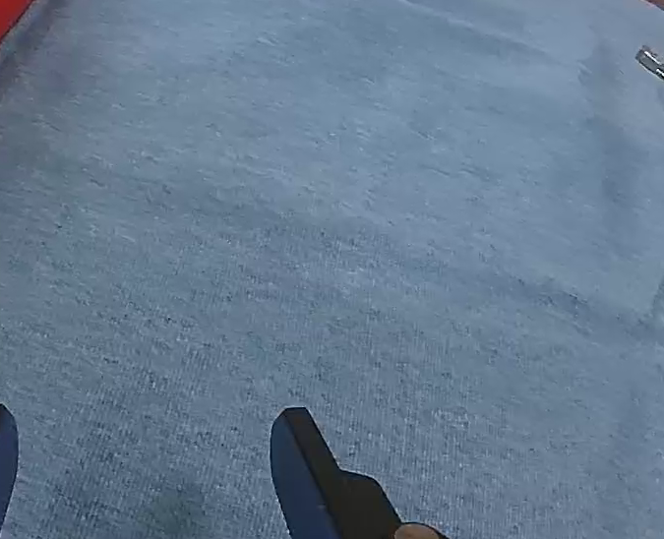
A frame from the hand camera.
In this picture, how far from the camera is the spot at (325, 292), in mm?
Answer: 195 mm
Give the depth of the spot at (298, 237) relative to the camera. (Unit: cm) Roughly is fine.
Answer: 20 cm
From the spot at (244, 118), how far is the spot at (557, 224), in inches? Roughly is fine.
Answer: 6 in
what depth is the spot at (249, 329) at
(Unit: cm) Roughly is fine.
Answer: 18 cm
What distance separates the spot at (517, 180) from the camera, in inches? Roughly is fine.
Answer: 10 in
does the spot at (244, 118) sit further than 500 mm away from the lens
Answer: Nope
